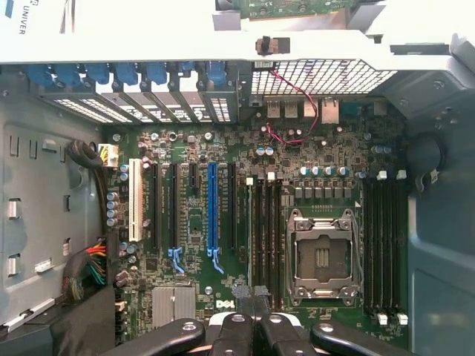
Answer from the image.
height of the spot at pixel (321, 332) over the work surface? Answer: Measured up from the work surface, the spot at pixel (321, 332) is at 0.226 meters.
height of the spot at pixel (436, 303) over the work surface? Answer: Relative to the work surface, the height of the spot at pixel (436, 303) is 0.039 meters.
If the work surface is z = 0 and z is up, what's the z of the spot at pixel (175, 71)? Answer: Measured up from the work surface, the spot at pixel (175, 71) is at 0.115 meters.
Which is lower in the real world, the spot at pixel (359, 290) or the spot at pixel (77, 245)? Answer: Of the spot at pixel (359, 290) and the spot at pixel (77, 245), the spot at pixel (359, 290) is lower.
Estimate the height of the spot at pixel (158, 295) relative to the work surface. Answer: Relative to the work surface, the height of the spot at pixel (158, 295) is 0.000 meters.
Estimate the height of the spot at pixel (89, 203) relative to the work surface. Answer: Relative to the work surface, the height of the spot at pixel (89, 203) is 0.016 meters.
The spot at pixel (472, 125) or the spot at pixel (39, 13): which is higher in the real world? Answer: The one that's higher is the spot at pixel (472, 125).
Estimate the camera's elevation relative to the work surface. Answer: The lens's height over the work surface is 0.314 meters.
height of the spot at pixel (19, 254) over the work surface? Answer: The spot at pixel (19, 254) is 0.109 meters above the work surface.
